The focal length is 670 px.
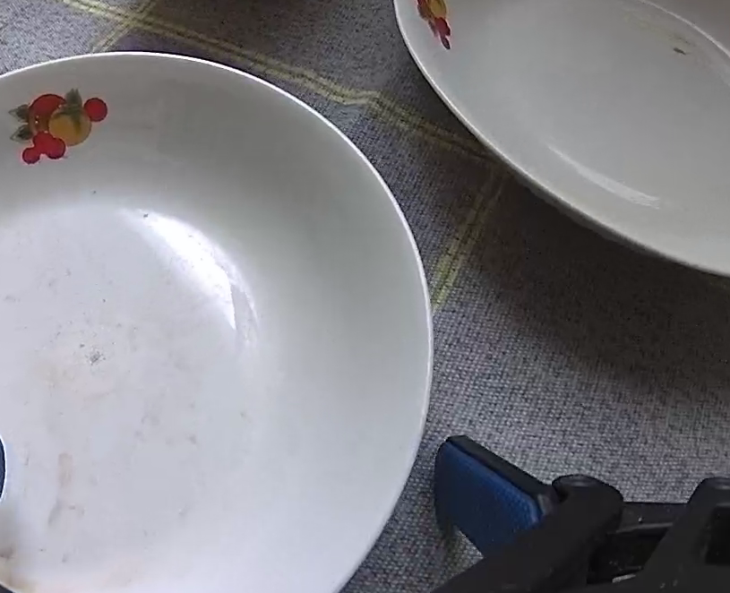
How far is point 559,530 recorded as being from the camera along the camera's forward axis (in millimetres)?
80

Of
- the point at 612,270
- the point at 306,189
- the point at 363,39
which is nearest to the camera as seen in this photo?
the point at 306,189

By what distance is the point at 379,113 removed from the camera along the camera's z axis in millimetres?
210

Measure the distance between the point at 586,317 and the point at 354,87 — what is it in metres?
0.106

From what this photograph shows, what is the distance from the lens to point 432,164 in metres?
0.203

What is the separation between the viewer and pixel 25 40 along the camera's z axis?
0.227 meters

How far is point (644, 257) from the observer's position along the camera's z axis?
19.1 centimetres

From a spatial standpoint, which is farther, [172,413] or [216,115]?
[216,115]

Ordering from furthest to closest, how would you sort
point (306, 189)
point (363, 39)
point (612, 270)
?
point (363, 39) → point (612, 270) → point (306, 189)

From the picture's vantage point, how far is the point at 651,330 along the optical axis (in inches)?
7.06

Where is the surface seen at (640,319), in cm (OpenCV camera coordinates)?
(8.0, 0.7, 18.1)

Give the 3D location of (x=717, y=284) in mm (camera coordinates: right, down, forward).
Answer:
(111, -3, 188)

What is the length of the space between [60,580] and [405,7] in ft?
0.612

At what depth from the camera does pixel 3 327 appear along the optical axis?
16.4 centimetres

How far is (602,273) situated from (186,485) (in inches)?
5.05

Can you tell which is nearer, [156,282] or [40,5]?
[156,282]

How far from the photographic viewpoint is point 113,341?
16.5 cm

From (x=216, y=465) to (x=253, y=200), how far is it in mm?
71

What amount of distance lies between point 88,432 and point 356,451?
6.8cm

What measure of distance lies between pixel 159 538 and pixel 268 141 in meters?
0.104

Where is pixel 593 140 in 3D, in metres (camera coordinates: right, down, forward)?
(0.077, -0.050, 0.207)

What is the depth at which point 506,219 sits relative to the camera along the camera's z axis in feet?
0.637
